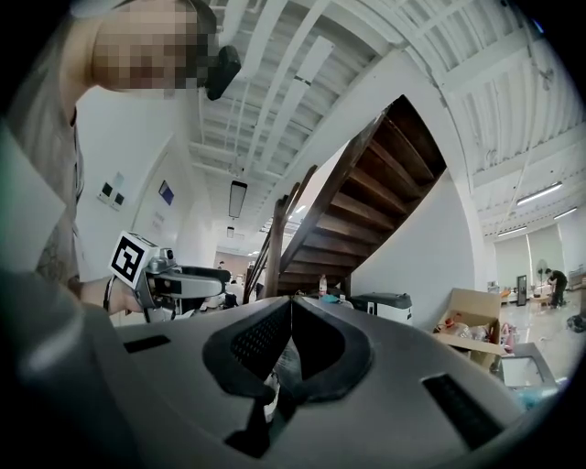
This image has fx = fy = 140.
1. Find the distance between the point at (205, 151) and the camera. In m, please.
Approximately 1.113 metres.
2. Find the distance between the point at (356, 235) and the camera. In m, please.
Approximately 1.569 metres.
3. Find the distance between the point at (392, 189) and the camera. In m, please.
Approximately 1.297 metres.
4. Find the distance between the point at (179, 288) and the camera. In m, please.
Approximately 0.150 metres.
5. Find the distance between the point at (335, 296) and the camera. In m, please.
Approximately 1.877 metres.
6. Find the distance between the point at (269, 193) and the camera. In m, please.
Approximately 2.306 metres.
